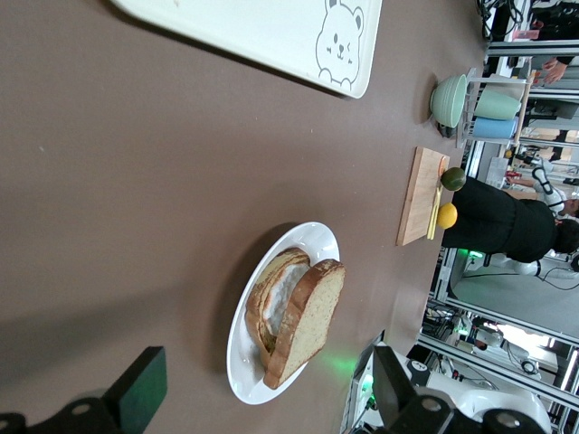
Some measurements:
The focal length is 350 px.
[request] Does reaching the bread @ (302, 336) mean moving the hand left or right? Answer in a sentence.
[reply] That's right.
[request] Quick one: depth of the bread @ (302, 336)? Tell me briefly.
[reply] Around 384 millimeters.
